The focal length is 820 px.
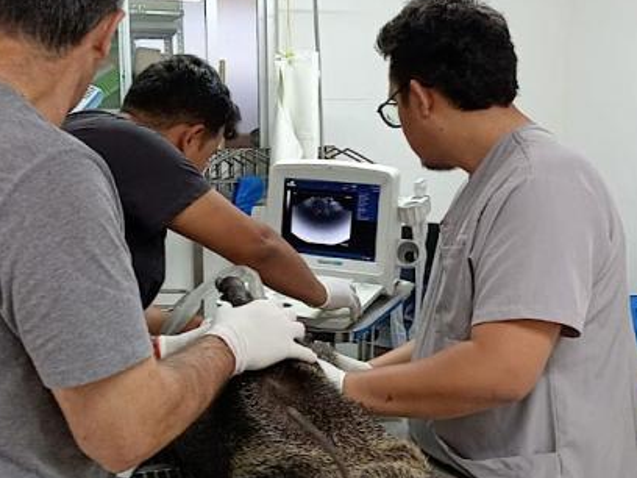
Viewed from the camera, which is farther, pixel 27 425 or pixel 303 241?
pixel 303 241

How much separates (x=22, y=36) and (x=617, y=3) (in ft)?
11.9

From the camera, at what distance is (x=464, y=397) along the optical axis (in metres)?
1.18

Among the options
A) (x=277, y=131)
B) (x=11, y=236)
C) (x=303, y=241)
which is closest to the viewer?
(x=11, y=236)

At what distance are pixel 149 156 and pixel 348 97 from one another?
2.44 m

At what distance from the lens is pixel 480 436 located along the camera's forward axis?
4.23 feet

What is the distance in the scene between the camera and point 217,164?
3707 mm

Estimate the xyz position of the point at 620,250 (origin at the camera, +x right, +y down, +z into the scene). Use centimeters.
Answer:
(46, 2, 127)

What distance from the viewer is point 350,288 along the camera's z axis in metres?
2.31

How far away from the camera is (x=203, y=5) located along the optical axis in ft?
12.2

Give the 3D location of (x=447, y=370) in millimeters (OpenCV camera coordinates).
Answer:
(184, 189, 1189)

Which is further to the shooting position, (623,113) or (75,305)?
(623,113)

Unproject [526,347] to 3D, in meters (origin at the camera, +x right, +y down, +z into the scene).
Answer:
(0.29, 0.15, 1.16)

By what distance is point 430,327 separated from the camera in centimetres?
140

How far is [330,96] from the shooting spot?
3853 mm

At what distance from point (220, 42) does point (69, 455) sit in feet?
10.2

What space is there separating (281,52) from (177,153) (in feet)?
7.41

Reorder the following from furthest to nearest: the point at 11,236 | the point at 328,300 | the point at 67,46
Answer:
the point at 328,300
the point at 67,46
the point at 11,236

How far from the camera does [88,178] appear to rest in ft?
2.51

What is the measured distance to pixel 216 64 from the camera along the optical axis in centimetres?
375

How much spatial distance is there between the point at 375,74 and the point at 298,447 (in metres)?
3.13

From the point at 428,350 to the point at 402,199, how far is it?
4.66ft

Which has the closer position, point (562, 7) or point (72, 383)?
point (72, 383)
